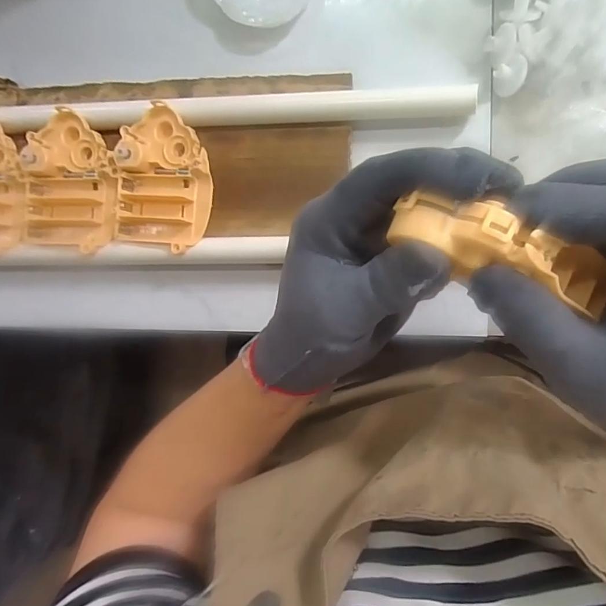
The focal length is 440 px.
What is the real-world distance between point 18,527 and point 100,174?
74.1 cm

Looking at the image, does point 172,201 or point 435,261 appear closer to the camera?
point 435,261

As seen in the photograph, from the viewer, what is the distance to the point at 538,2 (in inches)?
11.22

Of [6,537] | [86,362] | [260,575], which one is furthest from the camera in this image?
[86,362]

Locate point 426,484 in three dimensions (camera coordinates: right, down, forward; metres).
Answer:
(0.057, 0.081, 0.190)

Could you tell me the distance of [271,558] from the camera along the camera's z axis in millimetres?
209

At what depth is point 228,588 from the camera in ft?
0.668

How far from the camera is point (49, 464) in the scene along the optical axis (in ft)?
2.831

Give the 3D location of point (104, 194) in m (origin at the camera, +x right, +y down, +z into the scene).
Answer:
(-0.144, -0.082, 0.362)

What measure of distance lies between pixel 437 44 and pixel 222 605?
378mm

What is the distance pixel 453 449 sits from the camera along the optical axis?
20.3 centimetres

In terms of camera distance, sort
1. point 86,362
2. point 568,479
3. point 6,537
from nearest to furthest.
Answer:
1. point 568,479
2. point 6,537
3. point 86,362

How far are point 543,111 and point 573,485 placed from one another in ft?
0.829

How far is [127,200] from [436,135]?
0.776ft

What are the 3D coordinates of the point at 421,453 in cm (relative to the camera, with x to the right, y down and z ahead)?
(6.0, 7.3, 20.7)

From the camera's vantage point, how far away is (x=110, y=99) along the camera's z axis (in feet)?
1.274

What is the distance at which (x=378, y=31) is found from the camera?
337mm

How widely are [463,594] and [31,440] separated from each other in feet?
2.696

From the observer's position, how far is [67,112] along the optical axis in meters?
0.365

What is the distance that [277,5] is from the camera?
34.1 centimetres

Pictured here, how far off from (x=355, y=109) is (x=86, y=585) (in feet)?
1.101

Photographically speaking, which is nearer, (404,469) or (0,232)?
(404,469)
